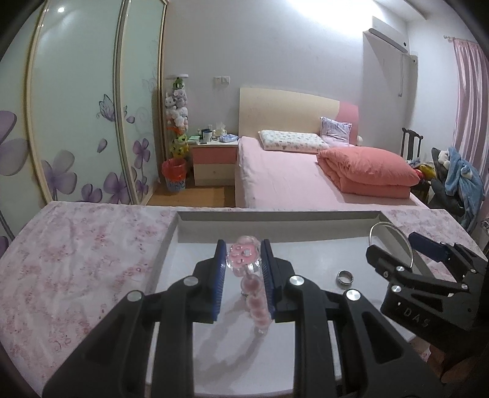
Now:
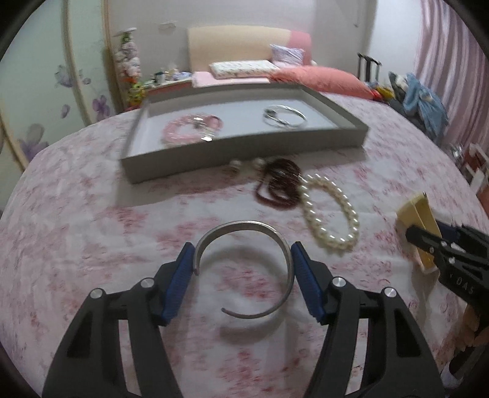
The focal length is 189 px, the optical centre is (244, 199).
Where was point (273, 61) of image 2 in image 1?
[321, 135]
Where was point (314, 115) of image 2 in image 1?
hidden
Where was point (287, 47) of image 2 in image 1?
[336, 120]
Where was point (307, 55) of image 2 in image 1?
[354, 129]
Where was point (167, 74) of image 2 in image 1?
[214, 133]
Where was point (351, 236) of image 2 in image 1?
out of view
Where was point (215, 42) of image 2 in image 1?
[266, 107]
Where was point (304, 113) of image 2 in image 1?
hidden
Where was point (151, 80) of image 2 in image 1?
[198, 136]
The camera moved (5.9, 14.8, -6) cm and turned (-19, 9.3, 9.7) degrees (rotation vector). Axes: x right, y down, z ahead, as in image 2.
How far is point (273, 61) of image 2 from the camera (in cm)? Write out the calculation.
Same point in image 1: (321, 135)
Lens distortion: too large to triangulate
Depth ≈ 168.5 cm
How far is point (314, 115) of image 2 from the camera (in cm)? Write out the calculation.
Same point in image 1: hidden, so can't triangulate
Depth ≈ 29.1 cm
